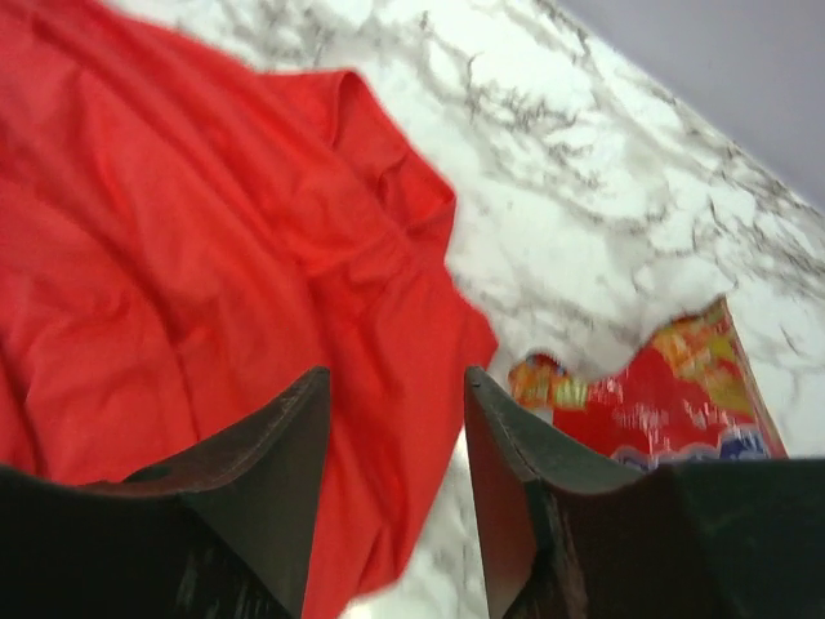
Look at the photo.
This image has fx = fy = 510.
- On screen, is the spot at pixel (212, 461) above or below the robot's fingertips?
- below
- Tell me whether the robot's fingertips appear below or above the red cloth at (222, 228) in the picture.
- below
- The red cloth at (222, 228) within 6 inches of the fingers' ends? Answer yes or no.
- no
